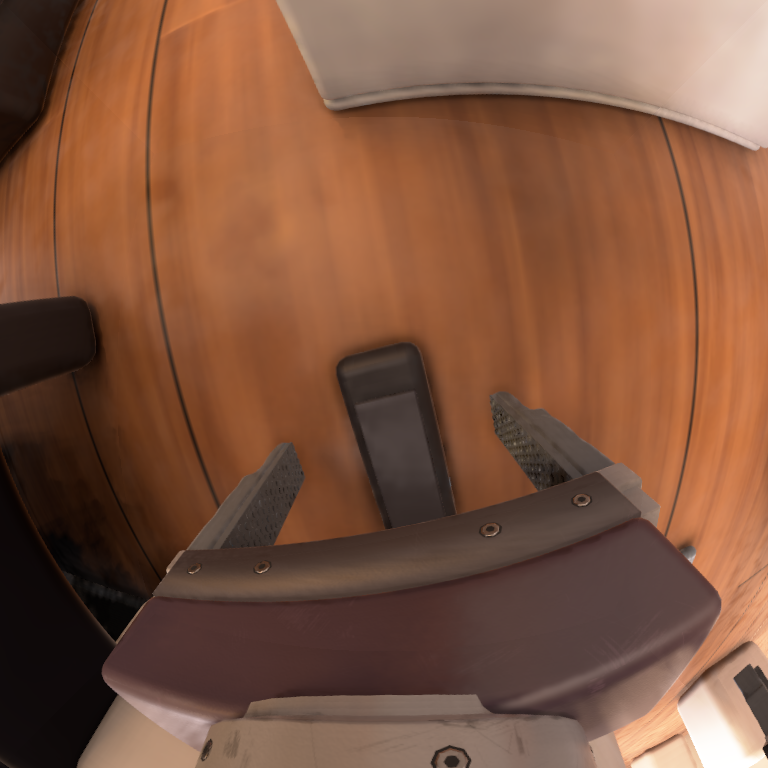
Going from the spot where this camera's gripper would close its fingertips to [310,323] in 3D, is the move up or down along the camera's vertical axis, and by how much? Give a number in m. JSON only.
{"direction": "up", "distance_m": 0.066}

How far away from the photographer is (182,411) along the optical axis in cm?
21.7

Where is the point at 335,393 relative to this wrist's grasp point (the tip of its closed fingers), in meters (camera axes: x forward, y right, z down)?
(0.023, -0.035, -0.024)

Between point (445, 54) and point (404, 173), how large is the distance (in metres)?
0.076

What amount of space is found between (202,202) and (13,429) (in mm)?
401

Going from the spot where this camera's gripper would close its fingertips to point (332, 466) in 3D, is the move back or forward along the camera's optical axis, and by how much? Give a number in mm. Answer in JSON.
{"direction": "forward", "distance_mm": 36}

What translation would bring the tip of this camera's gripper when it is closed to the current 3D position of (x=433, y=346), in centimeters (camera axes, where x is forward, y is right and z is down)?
(1.3, 2.4, -5.2)

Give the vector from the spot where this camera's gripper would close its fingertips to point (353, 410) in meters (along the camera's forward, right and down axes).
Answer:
(0.007, -0.022, -0.015)

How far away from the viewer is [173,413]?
21.8 centimetres

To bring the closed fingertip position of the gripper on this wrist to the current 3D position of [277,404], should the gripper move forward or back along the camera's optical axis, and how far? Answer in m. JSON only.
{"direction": "forward", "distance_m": 0.027}

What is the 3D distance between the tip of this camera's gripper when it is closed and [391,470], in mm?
23

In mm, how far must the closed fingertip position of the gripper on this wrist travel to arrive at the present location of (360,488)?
60

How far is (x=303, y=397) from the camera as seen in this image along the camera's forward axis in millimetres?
208

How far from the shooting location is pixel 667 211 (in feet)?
0.528

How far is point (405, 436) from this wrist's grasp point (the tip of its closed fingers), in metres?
0.009

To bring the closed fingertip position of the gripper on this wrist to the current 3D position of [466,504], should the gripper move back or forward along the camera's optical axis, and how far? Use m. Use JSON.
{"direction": "forward", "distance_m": 0.038}

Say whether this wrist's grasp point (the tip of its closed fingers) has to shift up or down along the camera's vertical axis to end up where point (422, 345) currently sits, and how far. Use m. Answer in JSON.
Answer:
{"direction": "up", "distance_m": 0.053}

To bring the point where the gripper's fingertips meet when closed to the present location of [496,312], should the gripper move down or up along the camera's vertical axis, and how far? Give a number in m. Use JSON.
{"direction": "up", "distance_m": 0.072}

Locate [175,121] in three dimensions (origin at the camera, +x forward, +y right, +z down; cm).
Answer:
(16.3, -15.3, -19.2)

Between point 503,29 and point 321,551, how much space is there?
0.211m
